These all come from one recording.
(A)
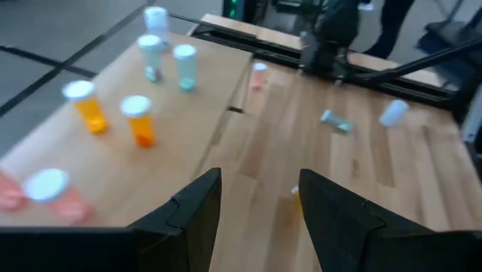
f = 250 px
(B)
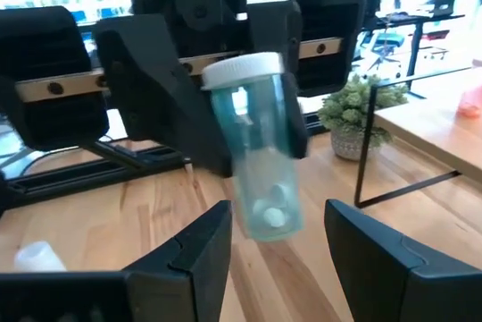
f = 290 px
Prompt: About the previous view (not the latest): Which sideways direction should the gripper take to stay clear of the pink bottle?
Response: Right

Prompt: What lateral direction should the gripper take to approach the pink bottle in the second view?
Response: Right

